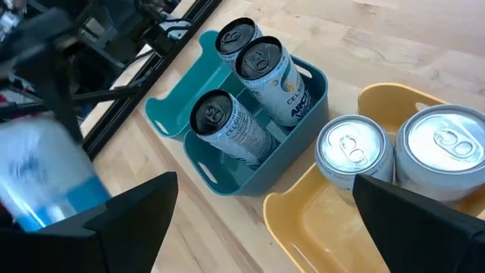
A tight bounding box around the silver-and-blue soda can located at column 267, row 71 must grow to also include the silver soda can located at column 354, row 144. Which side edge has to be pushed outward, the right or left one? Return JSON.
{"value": "right"}
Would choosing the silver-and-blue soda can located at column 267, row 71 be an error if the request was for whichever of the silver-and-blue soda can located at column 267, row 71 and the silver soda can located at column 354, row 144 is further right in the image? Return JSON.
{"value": "yes"}
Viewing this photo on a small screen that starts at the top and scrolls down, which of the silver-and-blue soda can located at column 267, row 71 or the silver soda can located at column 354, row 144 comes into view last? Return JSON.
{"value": "the silver soda can"}
